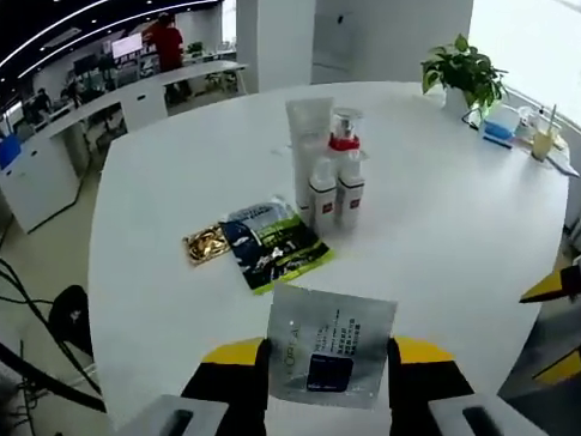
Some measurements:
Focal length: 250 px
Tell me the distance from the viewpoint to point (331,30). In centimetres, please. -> 260.4 cm, roughly.
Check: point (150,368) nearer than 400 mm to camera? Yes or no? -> yes
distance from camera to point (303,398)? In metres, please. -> I'd estimate 0.099 m.
